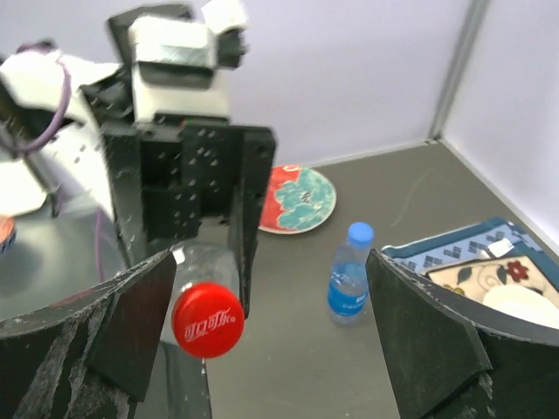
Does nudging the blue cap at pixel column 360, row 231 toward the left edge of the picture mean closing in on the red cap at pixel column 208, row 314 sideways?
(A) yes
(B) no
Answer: A
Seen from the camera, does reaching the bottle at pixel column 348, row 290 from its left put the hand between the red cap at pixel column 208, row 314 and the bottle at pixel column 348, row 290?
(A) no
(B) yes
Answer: B
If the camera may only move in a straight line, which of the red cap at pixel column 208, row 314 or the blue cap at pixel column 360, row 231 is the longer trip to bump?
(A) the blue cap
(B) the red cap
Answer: A
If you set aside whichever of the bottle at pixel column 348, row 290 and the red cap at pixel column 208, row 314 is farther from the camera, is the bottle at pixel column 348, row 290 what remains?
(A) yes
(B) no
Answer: B
